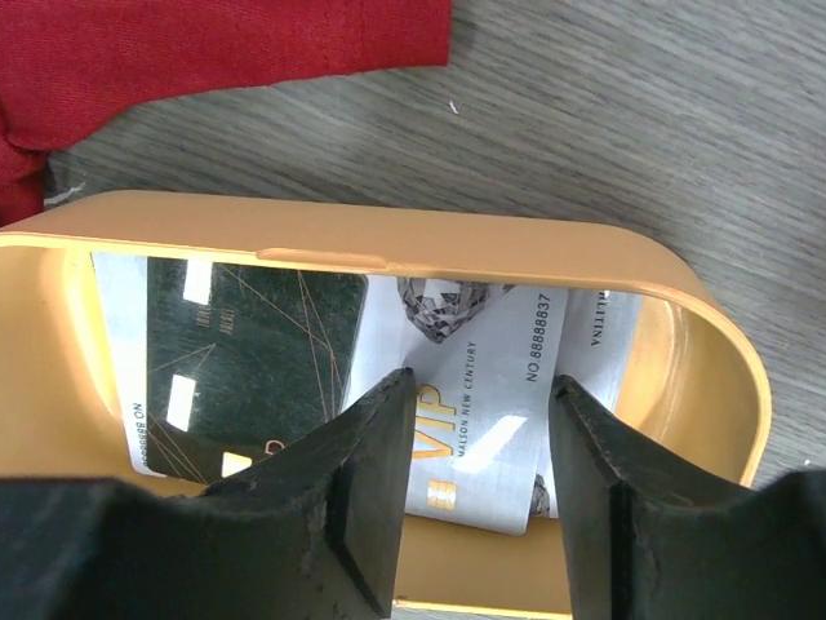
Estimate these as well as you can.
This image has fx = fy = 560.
<question>Quick one, camera's view: which side of the black VIP card near [253, 326] is closer to the gripper, left or right?
(A) left (B) right</question>
<answer>B</answer>
<question>From the camera's point of view, which way should the gripper move to get away from the black VIP card near [253, 326], left or right?
(A) right (B) left</question>
<answer>A</answer>
